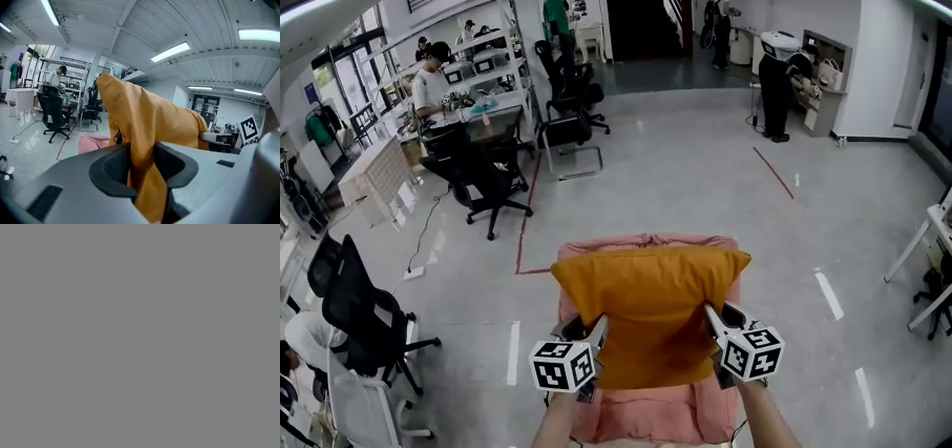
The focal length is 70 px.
Measured from the camera, the point at 201,78 sits behind the point at 165,47 by 1.00 meters.
Seen from the camera, the point at 158,89 lies at a depth of 4.30 meters.
Weighing the point at 75,114 against the point at 181,94 for camera distance, the nearer is the point at 75,114.
The point at 201,78 and the point at 181,94 sit about 1.33 meters from each other.
The camera is separated from the point at 186,85 by 3.52 meters.
The range from the camera to the point at 174,98 is 3.49 meters.
